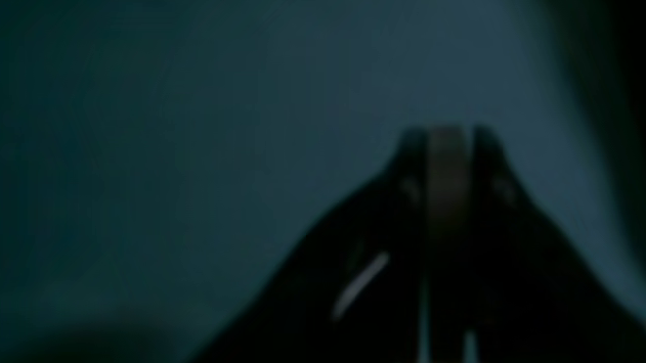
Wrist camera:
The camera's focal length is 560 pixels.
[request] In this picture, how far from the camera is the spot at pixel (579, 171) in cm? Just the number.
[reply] 17.0
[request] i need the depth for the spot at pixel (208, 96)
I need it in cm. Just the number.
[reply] 15.9
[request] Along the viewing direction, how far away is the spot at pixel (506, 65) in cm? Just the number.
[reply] 16.5
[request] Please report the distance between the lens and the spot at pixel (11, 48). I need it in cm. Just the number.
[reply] 15.5
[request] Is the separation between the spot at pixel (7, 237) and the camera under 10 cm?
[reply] no
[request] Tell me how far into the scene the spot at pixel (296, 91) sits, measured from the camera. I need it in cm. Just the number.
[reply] 16.1
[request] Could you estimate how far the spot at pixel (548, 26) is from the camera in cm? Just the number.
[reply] 16.5
